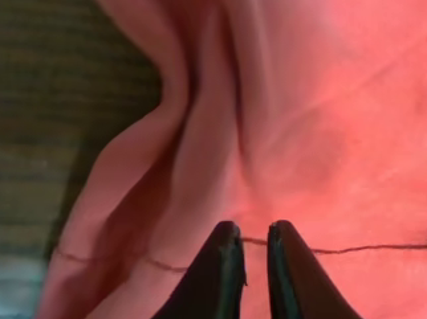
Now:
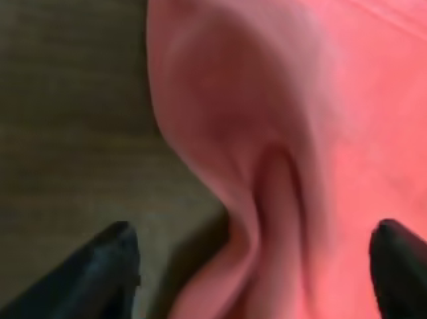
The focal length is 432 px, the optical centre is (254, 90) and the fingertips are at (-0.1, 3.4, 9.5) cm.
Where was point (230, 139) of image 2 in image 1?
out of view
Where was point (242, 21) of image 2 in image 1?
out of view
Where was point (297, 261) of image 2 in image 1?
[232, 121]
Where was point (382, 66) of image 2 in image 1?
out of view
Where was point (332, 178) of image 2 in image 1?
[276, 39]
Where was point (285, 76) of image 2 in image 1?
out of view
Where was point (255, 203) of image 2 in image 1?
[184, 55]
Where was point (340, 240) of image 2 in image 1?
[282, 105]
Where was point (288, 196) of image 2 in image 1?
[218, 50]
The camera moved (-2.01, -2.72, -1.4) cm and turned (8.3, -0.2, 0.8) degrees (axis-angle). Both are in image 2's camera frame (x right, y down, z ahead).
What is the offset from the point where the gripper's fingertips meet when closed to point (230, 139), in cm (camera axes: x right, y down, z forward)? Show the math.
In image 1: out of view, so can't triangulate
Estimated depth ~ 13.8 cm
Right of the camera = (x - centre x) * depth / focal length = (230 - 254) * 13.8 / 432 = -0.8 cm
Down from the camera = (y - centre y) * depth / focal length = (139 - 90) * 13.8 / 432 = 1.6 cm
Offset = (right, down, depth) - fingertips = (-0.8, 1.6, 13.8) - (-0.1, 3.4, 9.5) = (-0.7, -1.8, 4.3) cm
Between the fingers? no
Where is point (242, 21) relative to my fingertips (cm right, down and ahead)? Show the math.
In image 1: out of view, so can't triangulate
Estimated depth ~ 13.4 cm
Right of the camera = (x - centre x) * depth / focal length = (242 - 254) * 13.4 / 432 = -0.4 cm
Down from the camera = (y - centre y) * depth / focal length = (21 - 90) * 13.4 / 432 = -2.1 cm
Offset = (right, down, depth) - fingertips = (-0.4, -2.1, 13.4) - (-0.1, 3.4, 9.5) = (-0.3, -5.5, 3.9) cm
Between the fingers? no
